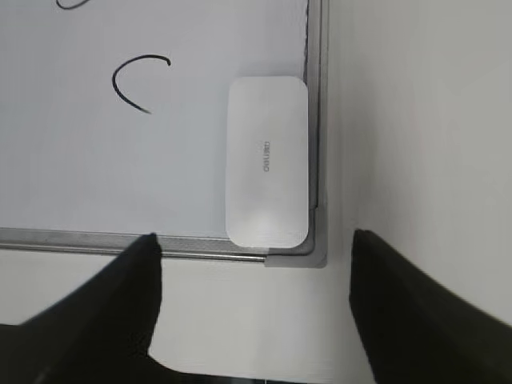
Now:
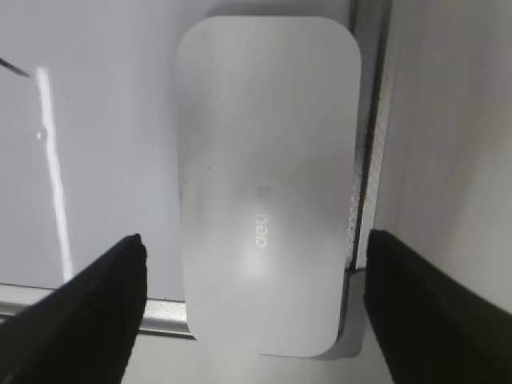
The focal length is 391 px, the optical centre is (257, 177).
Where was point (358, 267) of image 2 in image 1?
[320, 204]
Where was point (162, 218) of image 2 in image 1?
[210, 185]
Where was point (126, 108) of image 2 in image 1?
[197, 126]
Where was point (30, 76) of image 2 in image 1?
[151, 113]
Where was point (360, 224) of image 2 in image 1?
[319, 181]
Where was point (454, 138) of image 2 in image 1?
[363, 138]
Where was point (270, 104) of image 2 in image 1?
[271, 110]
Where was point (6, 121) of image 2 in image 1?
[132, 135]
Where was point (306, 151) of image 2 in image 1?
[288, 131]
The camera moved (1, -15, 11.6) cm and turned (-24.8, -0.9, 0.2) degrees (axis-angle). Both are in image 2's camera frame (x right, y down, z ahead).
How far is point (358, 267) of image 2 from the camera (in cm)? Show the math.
Same point in image 1: (320, 204)
Lens distortion: small
With the camera's turn undone = (320, 204) rotated by (24.8, 0.9, -0.2) degrees = (331, 28)
Disparity in y = 28 - 267 = -239 px
Pixels from centre = 28 - 177 = -149 px
Depth = (focal length * move down - pixels from centre * move ahead) / disparity = (391 * (-15) - (-149) * 11.6) / (-239) = (-5865 - (-1728.4)) / (-239) = -4136.6 / (-239) = 17.3 cm
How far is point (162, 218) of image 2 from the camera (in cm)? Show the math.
Same point in image 1: (210, 185)
Lens distortion: small
With the camera's turn undone = (210, 185) rotated by (24.8, 0.9, -0.2) degrees = (212, 6)
Disparity in y = 6 - 218 = -212 px
Pixels from centre = 6 - 177 = -171 px
Depth = (focal length * move down - pixels from centre * move ahead) / disparity = (391 * (-15) - (-171) * 11.6) / (-212) = (-5865 - (-1983.6)) / (-212) = -3881.4 / (-212) = 18.3 cm
